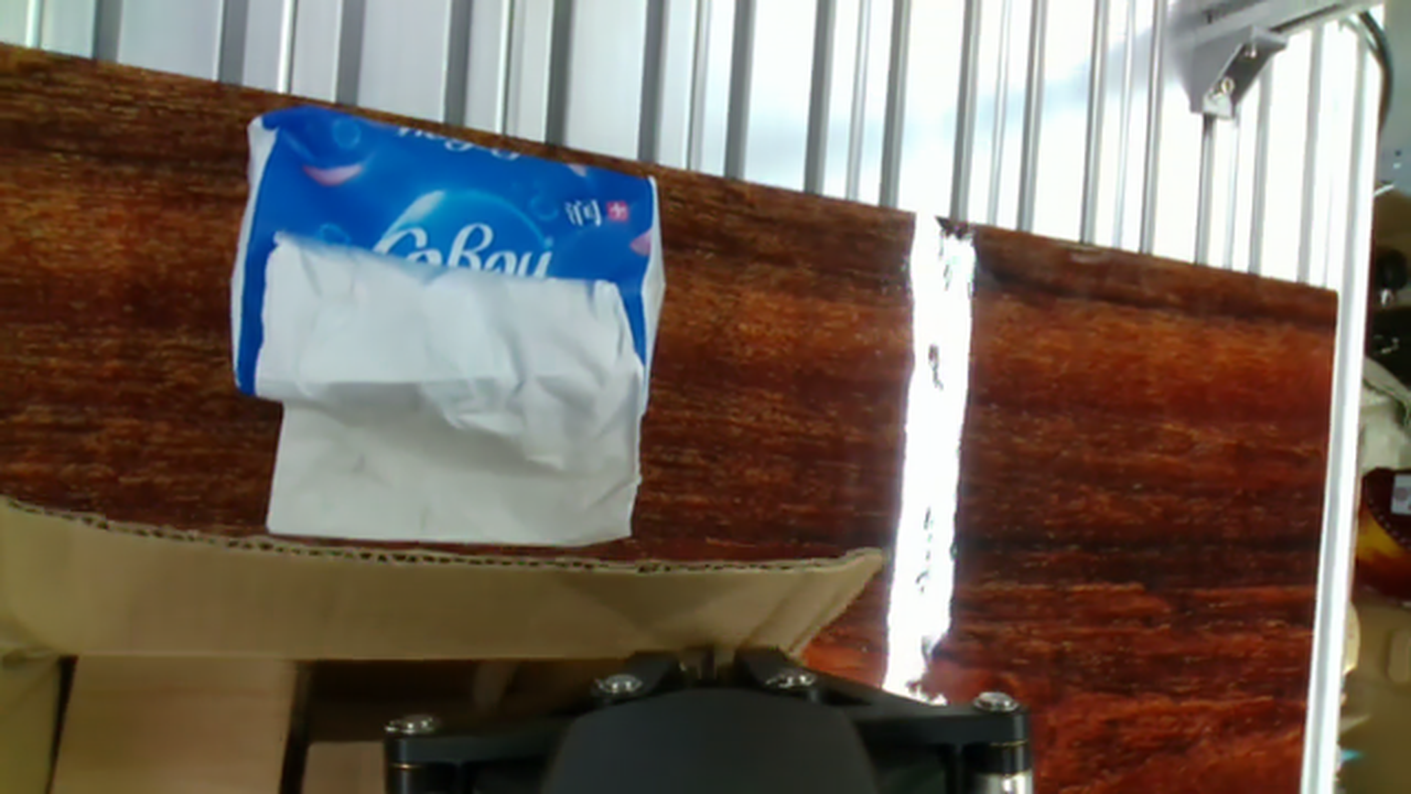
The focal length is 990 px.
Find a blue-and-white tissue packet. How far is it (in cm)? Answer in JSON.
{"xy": [448, 285], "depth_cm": 34.4}
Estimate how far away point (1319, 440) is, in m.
0.590
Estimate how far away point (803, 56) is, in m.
0.454
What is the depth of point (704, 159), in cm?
43.6
